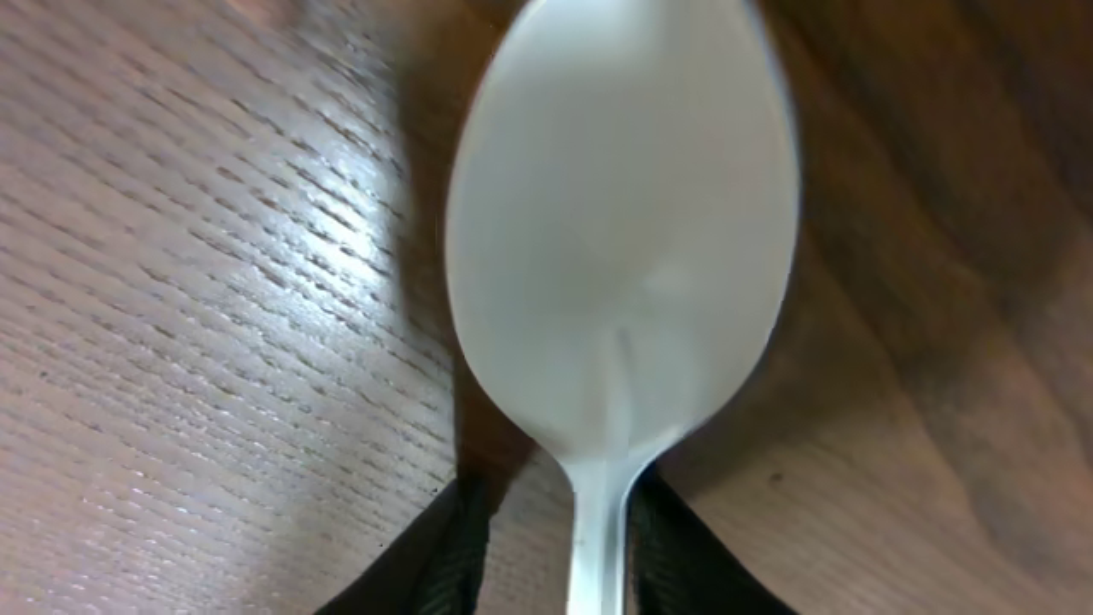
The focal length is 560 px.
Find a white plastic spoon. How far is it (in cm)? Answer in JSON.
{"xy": [624, 257], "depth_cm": 6.9}
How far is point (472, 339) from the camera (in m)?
0.074
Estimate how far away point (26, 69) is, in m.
0.061
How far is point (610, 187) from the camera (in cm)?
6.5
